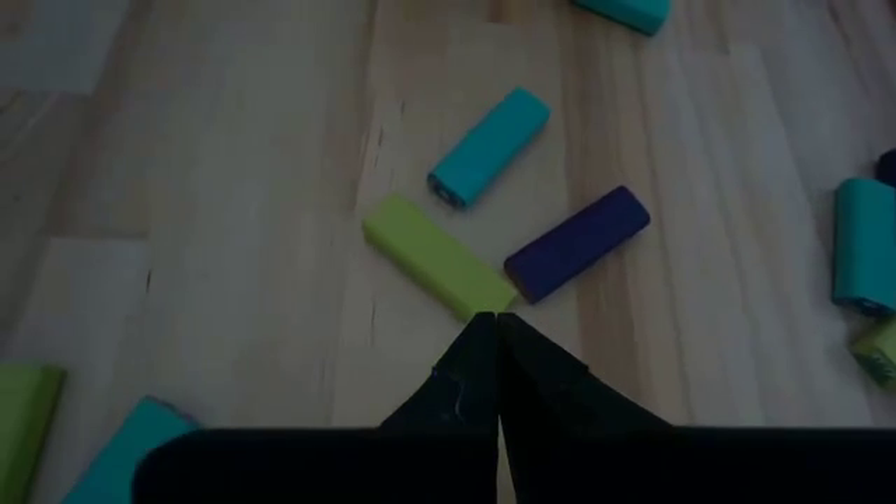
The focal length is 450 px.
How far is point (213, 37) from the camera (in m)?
0.25
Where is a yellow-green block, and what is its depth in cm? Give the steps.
Position in the image: (437, 255)
Edges: (419, 284), (456, 238)
Size in the image = √((456 − 419)² + (284 − 238)²) = 59 px
Physical size ≈ 2.7 cm
Depth = focal length × physical size / size in the image = 450 × 2.7 / 59 = 20.6 cm
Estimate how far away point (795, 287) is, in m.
0.24
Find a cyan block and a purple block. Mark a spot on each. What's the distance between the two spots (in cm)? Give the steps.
Cyan block: pixel (489, 146), depth ≈ 23.1 cm
Purple block: pixel (577, 244), depth ≈ 21.6 cm
Gap in the image plane ≈ 6.5 cm
Depth gap = 23.1 − 21.6 = 1.5 cm
Straight-line distance = √(gap in the image plane² + depth gap²) = √(6.5² + 1.5²) = 6.7 cm
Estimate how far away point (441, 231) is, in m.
0.21
